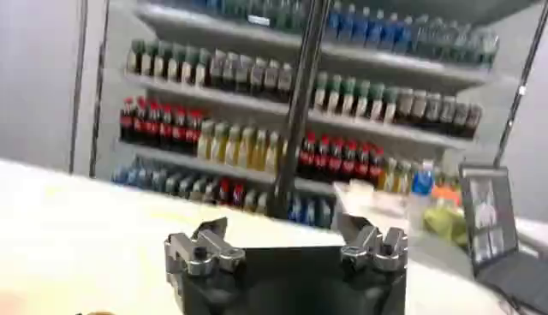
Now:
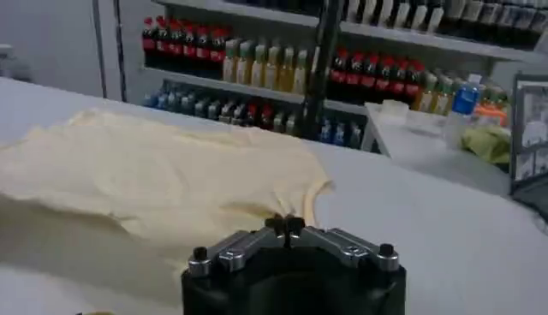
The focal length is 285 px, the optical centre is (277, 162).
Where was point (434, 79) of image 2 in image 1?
[394, 162]
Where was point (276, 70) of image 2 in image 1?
[249, 150]
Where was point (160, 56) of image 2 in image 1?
[136, 134]
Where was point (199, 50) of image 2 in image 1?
[175, 129]
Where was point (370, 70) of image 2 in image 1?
[336, 153]
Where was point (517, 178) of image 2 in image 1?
[477, 259]
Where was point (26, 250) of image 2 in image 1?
out of view
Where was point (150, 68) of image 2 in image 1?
[124, 144]
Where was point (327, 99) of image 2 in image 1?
[298, 179]
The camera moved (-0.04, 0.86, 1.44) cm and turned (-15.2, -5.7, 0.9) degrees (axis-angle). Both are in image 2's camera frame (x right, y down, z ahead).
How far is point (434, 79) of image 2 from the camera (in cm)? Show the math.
In image 1: (394, 162)
Lens distortion: small
With the camera's turn undone = (394, 162) rotated by (15.2, 5.7, -0.9) degrees = (433, 80)
Disparity in x = 433 - 434 = -1 px, too small to triangulate
Estimated depth ≈ 131.0 cm
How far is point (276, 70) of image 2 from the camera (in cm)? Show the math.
In image 1: (249, 150)
Lens distortion: small
With the camera's turn undone = (249, 150) rotated by (15.2, 5.7, -0.9) degrees = (276, 72)
Disparity in y = 72 - 70 = 2 px, too small to triangulate
Estimated depth ≈ 138.7 cm
